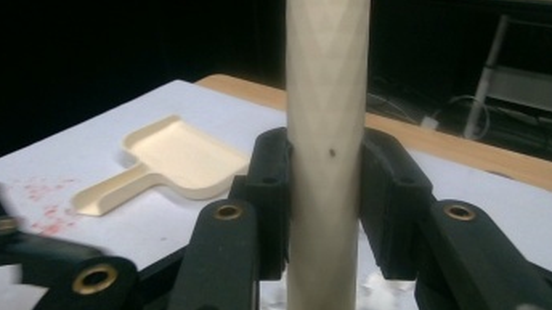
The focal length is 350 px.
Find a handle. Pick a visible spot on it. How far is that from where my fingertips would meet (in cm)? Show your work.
Where the fingertips would meet: pixel (322, 168), depth ≈ 11.2 cm
Handle: pixel (100, 198), depth ≈ 35.0 cm
Ahead = object depth - fingertip depth = 35.0 - 11.2 = 23.8 cm
Right of the fingertips ≈ -20.5 cm
Down from the fingertips ≈ 4.5 cm
Straight-line distance = √(ahead² + right² + down²) = √(23.8² + (-20.5)² + 4.5²) = 31.7 cm
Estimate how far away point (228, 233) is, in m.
0.065
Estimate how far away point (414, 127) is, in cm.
53.5
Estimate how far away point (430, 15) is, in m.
1.654
